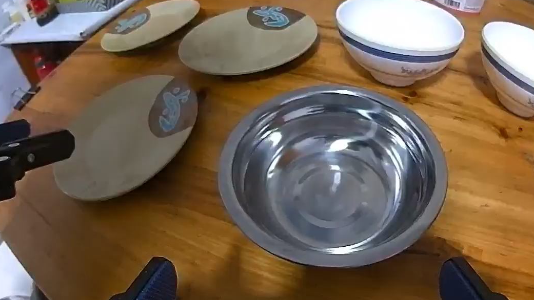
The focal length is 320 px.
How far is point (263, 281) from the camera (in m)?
0.170
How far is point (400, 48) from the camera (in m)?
0.207
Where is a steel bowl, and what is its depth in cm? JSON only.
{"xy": [332, 173], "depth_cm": 21.0}
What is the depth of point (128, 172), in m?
0.217
